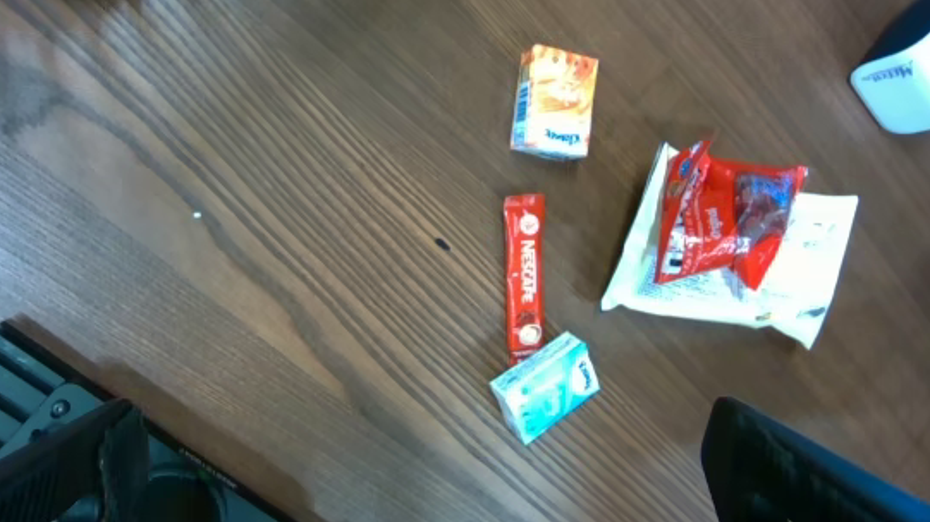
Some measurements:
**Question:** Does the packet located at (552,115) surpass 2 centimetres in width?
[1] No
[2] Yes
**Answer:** [2] Yes

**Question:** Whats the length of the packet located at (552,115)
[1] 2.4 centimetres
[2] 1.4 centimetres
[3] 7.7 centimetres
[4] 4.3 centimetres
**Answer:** [3] 7.7 centimetres

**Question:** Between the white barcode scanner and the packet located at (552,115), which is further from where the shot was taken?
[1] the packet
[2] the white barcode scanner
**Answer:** [2] the white barcode scanner

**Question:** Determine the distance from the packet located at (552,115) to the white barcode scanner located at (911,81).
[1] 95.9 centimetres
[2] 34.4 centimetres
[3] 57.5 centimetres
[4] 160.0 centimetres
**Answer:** [2] 34.4 centimetres

